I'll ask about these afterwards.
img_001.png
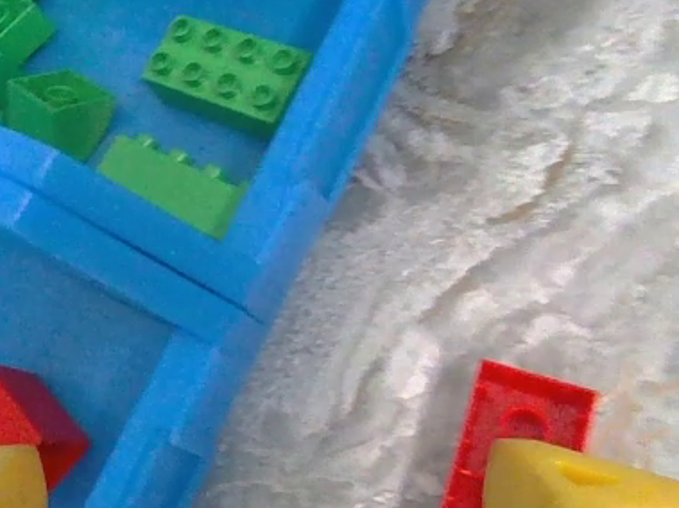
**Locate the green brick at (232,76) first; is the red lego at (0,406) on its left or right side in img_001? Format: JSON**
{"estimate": "left"}

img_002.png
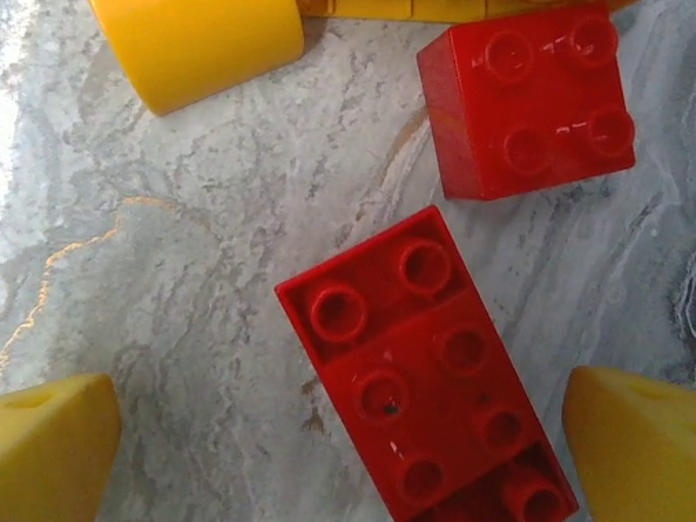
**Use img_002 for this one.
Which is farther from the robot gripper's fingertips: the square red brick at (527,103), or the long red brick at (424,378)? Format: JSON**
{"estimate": "square red brick"}

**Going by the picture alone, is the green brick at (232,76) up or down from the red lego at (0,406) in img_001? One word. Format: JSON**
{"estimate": "up"}

